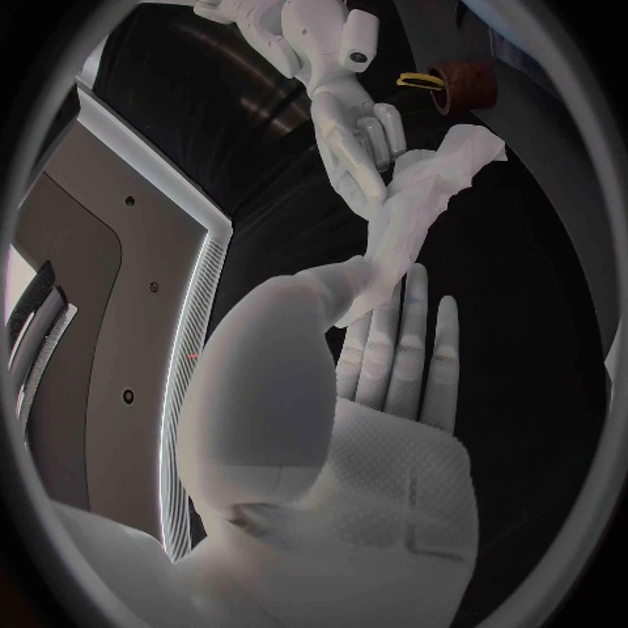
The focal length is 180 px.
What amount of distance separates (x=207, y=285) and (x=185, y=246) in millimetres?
338

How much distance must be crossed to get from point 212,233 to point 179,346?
87.0cm

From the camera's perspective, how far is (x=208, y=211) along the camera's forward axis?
1370 millimetres

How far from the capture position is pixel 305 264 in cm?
88.4

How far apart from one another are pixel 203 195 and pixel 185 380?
1309 mm

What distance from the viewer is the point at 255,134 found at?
3.113ft

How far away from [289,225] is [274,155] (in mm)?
530

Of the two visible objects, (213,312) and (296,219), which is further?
(213,312)

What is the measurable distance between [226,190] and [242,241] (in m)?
0.431

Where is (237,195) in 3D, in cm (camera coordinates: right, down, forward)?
(-72.4, -87.4, 137.7)

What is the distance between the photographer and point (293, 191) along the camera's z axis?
115.4 cm

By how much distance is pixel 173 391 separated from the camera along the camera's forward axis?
1.005 m

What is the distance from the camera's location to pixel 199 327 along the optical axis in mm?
1257

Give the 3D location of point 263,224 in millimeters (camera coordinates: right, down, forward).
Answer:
(-413, -564, 1267)

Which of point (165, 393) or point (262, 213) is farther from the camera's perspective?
point (262, 213)

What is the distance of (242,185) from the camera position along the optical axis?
1294 millimetres

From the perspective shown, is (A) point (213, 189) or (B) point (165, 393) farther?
(A) point (213, 189)

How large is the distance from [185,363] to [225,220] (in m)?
1.151

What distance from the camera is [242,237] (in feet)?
4.701

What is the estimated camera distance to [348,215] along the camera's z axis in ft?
2.628

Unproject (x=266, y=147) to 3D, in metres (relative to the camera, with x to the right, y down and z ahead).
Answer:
(-0.370, -0.986, 1.039)
